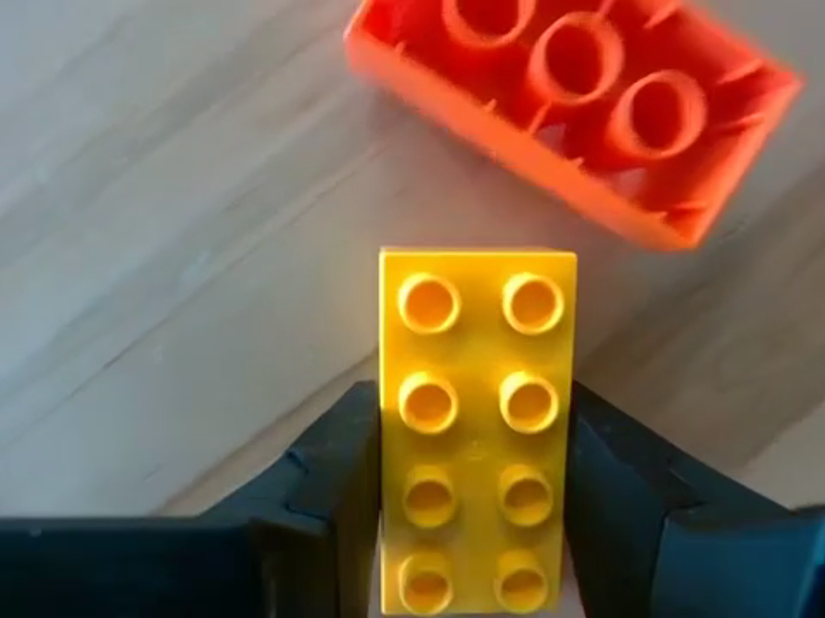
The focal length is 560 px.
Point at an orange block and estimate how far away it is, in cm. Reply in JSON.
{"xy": [607, 93], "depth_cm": 8.9}
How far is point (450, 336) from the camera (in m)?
0.086
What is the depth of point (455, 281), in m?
0.085
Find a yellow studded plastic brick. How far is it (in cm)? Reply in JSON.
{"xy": [476, 307], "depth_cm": 8.5}
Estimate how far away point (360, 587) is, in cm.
8.3
